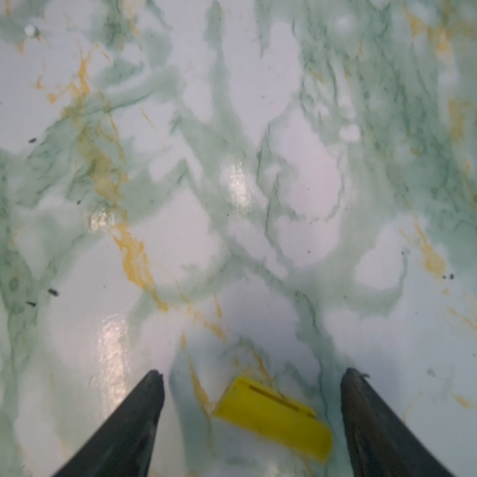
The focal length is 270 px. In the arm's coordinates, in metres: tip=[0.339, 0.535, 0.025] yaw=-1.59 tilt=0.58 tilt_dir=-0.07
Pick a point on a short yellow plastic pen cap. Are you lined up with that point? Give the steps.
Short yellow plastic pen cap: at (274, 416)
Going straight down, the gripper lands at: (245, 381)
Error right in the image ≈ 0.010 m
Error up in the image ≈ -0.011 m
Image right, in the arm's axes = (cos(yaw), sin(yaw)) = (cos(-1.59), sin(-1.59)) = (-0.019, -1.000)
Image up, in the arm's axes = (-sin(yaw), cos(yaw)) = (1.000, -0.019)
Move = error right × image right + error up × image up = 0.010 × (-0.019, -1.000) + (-0.011) × (1.000, -0.019) = (-0.011, -0.010) m
New position = tip + move = (0.339, 0.535) + (-0.011, -0.010) = (0.328, 0.525) m
Length of the move = √((-0.011)² + (-0.010)²) = 0.015 m
Lined up (within 0.02 m)? 0.015 < 0.02, so yes
